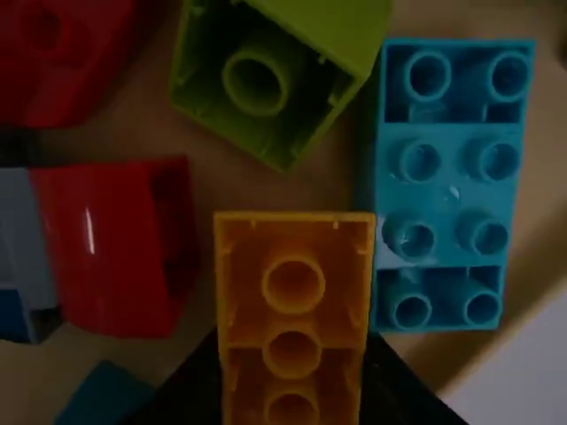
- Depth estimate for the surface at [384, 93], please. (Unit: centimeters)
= 7.0
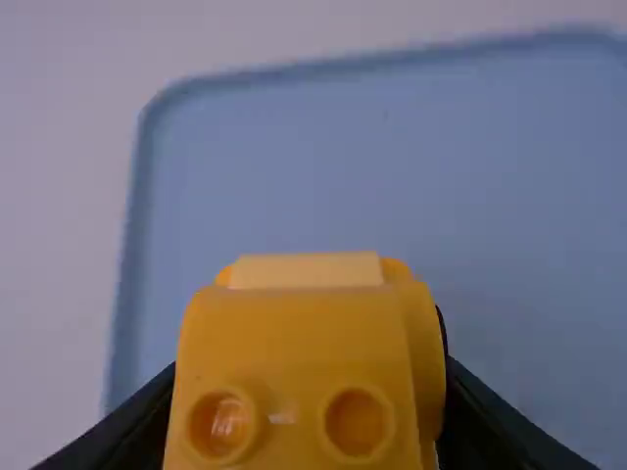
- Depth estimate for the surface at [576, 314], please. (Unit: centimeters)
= 15.7
